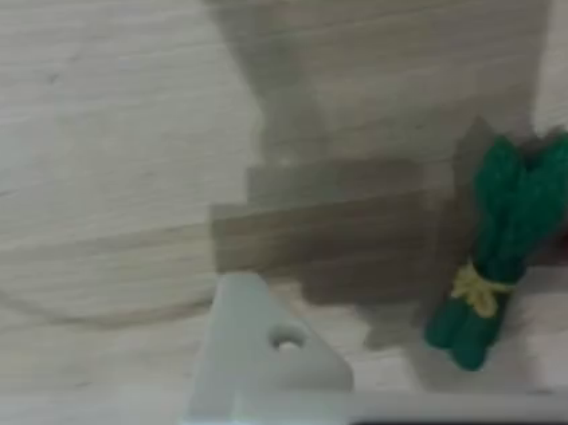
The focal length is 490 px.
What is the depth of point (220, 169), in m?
0.166
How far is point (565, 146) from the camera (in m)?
0.163
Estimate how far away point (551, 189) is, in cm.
15.5
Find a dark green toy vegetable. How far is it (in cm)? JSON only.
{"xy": [505, 244], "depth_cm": 17.0}
